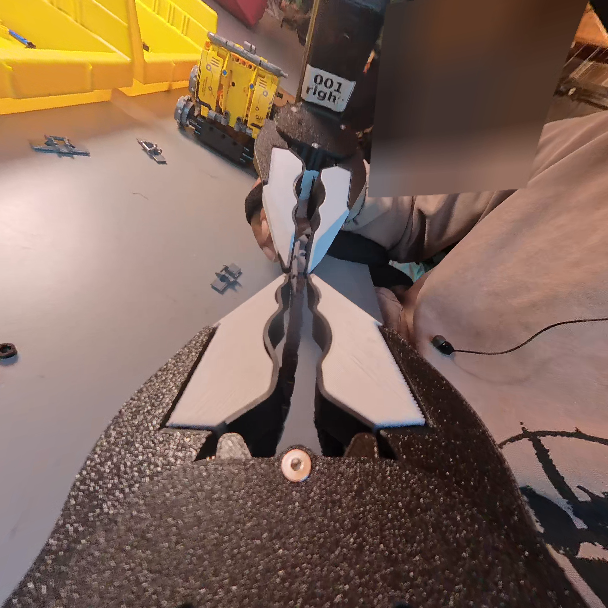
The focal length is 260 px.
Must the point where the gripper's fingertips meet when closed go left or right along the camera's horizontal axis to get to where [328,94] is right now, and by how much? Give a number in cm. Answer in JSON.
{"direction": "right", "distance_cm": 2.0}

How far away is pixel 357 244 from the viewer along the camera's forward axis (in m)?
0.38

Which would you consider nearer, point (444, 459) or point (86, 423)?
point (444, 459)

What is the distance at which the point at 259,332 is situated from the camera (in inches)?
3.65

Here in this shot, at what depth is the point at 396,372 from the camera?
7.8 centimetres

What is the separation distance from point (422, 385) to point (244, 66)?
0.40 metres

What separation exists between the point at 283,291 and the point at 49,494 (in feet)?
0.46

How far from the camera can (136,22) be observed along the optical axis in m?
0.27

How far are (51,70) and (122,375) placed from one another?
26.3 cm

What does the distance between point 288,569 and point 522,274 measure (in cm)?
28.6

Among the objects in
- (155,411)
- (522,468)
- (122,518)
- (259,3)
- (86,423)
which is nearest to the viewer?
(122,518)

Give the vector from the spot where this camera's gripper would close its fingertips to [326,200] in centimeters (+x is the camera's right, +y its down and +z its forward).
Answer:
(1.7, -6.1, 3.5)

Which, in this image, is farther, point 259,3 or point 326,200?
point 259,3

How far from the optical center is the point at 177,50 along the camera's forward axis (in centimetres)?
42.9

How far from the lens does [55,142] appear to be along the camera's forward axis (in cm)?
22.3

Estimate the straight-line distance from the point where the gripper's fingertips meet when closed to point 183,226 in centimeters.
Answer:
16.5

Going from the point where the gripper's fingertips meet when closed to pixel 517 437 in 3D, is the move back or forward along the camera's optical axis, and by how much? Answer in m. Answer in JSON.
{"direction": "forward", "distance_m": 0.034}

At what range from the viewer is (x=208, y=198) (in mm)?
293

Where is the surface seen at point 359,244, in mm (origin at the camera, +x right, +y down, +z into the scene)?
(83, -90, 385)

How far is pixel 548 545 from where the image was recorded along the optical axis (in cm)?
16.5

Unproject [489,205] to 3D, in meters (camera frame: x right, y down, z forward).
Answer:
(0.238, -0.127, 0.328)

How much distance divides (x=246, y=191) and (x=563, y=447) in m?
0.40

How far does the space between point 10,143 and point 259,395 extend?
0.30m

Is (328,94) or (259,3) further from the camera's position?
(259,3)

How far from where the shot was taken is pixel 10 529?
10.4cm

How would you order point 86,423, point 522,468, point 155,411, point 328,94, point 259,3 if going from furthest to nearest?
point 259,3
point 328,94
point 522,468
point 86,423
point 155,411

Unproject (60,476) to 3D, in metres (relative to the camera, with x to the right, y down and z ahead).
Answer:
(-0.114, 0.081, 0.119)
